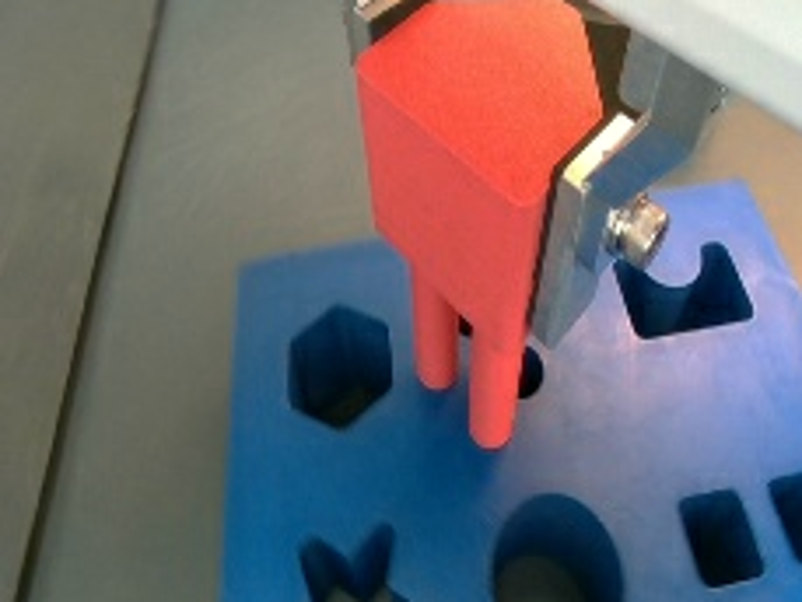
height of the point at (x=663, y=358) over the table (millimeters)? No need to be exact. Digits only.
49
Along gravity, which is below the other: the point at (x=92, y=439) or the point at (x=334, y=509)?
point at (x=92, y=439)
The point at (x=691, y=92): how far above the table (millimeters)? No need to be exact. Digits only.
169
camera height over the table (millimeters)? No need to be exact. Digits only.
227
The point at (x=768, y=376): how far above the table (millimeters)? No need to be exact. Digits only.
49
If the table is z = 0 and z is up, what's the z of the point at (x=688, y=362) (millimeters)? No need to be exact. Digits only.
49
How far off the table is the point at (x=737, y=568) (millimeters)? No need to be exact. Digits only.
34
